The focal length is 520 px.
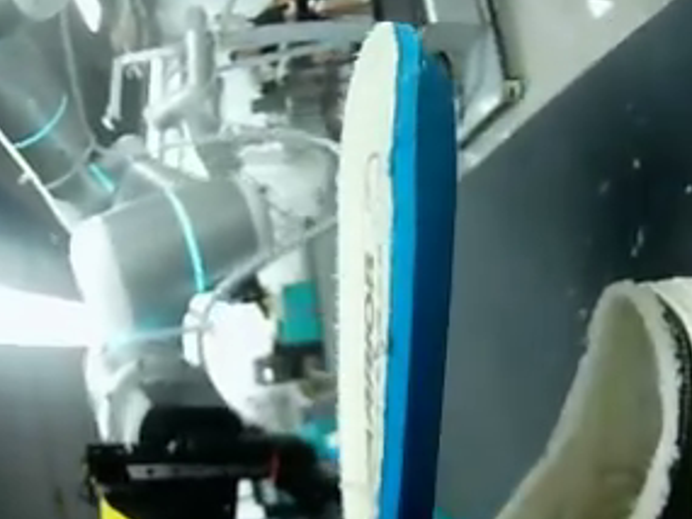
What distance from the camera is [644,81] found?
210 mm

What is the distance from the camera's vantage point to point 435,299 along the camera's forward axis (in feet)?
0.250

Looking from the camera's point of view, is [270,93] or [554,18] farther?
[270,93]

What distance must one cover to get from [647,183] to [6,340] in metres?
2.869

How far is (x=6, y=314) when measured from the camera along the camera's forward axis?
2315 mm

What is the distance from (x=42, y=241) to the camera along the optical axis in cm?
396.2

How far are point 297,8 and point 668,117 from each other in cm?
238.9

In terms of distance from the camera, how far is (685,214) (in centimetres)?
19.3

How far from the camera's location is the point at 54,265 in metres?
4.130

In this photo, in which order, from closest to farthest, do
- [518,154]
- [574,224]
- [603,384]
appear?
1. [603,384]
2. [574,224]
3. [518,154]

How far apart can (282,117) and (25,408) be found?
3.036 m

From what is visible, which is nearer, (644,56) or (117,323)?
(644,56)

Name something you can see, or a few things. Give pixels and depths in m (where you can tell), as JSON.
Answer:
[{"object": "insole", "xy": [389, 306]}, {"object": "shoe", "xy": [668, 508], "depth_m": 0.137}]

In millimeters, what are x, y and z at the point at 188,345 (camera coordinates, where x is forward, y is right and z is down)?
(402, -130, 67)

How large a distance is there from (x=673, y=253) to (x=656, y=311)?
0.208 ft

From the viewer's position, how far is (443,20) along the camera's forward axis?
1.772 metres

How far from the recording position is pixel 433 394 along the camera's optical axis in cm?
7.7

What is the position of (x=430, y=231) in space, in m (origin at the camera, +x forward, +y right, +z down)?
(0.076, 0.013, -0.004)
